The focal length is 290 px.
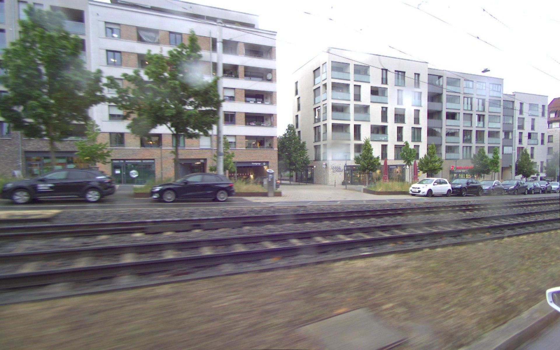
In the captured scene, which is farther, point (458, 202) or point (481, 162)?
point (481, 162)

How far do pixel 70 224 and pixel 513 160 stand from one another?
61.1 metres

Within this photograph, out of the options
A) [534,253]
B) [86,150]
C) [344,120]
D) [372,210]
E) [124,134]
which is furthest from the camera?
[344,120]

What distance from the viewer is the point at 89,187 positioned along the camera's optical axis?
43.8 ft

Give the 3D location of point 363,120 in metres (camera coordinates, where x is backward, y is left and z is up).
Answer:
(-44.24, -12.55, 8.33)

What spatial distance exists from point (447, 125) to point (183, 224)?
55357 millimetres

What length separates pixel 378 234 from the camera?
7161 mm

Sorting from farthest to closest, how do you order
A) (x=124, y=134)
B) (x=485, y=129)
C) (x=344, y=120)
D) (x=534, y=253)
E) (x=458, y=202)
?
(x=485, y=129) → (x=344, y=120) → (x=124, y=134) → (x=458, y=202) → (x=534, y=253)

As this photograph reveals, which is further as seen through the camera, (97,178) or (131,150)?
(131,150)

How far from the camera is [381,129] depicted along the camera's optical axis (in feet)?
157

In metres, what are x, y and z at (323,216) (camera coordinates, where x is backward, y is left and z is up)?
(-9.03, -1.31, -1.18)

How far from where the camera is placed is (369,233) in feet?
23.5

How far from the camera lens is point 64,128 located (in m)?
16.8

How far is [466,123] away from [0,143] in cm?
6699

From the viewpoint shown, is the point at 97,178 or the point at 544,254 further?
the point at 97,178

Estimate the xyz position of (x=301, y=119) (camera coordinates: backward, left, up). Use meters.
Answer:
(-49.86, -3.29, 9.66)

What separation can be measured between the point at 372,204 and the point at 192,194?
905cm

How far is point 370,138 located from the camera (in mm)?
44992

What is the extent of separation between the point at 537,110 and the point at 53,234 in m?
81.7

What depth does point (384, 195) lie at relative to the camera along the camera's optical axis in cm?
2181

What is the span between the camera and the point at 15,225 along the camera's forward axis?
291 inches

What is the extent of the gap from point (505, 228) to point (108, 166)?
3492cm

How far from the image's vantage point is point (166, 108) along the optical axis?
48.5 ft
